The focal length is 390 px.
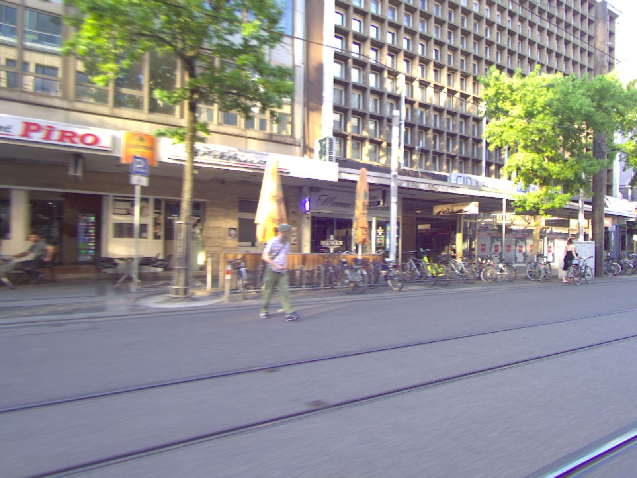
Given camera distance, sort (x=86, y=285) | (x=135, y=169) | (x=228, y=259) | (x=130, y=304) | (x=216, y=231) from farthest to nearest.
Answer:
(x=216, y=231), (x=86, y=285), (x=135, y=169), (x=228, y=259), (x=130, y=304)

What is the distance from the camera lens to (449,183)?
15607mm

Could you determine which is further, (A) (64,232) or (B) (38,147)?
(A) (64,232)

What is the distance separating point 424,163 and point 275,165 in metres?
9.56

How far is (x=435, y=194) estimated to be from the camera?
708 inches

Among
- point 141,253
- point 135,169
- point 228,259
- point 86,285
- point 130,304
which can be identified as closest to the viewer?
point 130,304

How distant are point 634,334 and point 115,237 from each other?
518 inches

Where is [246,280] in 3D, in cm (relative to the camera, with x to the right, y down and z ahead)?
(-181, 101, 1006)

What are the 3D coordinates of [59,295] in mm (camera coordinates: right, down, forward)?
(-5694, 1197, 9026)

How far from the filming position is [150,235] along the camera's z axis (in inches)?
509

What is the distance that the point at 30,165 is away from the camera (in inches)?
449

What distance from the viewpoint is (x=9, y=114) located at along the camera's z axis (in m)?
9.04

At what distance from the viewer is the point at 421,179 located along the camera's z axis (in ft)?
48.7

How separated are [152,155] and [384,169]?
978 cm

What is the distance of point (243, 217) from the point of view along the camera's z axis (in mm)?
14884

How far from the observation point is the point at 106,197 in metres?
12.3

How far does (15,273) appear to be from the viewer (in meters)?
11.1

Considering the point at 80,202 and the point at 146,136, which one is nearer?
the point at 146,136

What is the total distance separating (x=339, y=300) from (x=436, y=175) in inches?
452

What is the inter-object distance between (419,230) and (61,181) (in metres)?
17.2

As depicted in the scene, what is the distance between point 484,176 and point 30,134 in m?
17.2

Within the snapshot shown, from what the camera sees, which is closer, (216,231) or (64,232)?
(216,231)

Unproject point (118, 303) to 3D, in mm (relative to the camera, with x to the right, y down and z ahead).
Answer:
(-4110, 1272, 8333)
